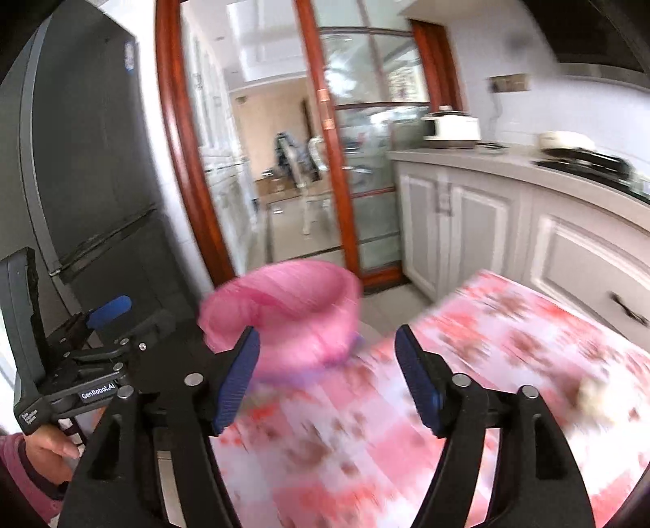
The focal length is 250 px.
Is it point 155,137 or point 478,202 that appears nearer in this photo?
point 478,202

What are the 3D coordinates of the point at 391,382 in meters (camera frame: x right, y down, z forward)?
(0.080, 0.142, 0.282)

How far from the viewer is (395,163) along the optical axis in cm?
111.5

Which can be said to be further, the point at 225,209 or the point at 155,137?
the point at 225,209

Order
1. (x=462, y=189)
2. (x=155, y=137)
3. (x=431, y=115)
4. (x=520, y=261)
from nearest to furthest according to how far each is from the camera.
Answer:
(x=520, y=261)
(x=462, y=189)
(x=155, y=137)
(x=431, y=115)

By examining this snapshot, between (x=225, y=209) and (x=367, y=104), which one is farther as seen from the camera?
(x=225, y=209)

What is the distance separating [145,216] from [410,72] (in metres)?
1.556

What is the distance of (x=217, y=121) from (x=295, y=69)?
2809mm

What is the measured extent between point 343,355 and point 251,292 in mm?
220

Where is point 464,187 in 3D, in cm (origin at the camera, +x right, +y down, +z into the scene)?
(45.2, -26.7, 70.8)

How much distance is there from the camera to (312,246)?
92.05 inches

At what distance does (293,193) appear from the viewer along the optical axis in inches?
188.33

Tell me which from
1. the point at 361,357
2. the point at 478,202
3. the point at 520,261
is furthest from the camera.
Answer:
the point at 478,202

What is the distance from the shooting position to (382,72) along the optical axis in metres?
1.055

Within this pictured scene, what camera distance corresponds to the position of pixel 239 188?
2.544 metres

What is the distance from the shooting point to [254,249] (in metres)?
2.563

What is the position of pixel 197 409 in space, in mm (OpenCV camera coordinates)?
(-44, 47, 66)

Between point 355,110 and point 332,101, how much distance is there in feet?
0.480

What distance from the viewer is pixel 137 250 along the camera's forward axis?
693 millimetres

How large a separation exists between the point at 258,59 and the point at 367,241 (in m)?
3.859

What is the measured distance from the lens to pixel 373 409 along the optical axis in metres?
0.254

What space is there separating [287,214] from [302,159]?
124.3cm

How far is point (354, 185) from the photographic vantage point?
131.7cm
